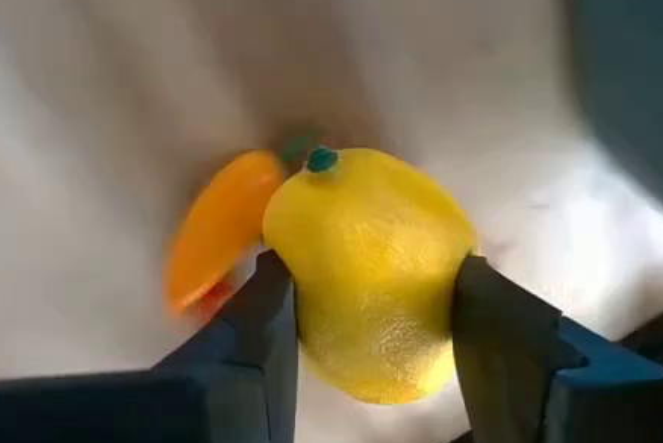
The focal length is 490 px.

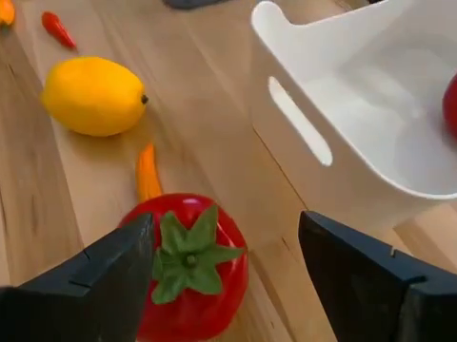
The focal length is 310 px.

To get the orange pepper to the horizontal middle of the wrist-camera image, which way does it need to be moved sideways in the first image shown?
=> right
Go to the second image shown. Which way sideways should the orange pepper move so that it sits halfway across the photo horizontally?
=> right
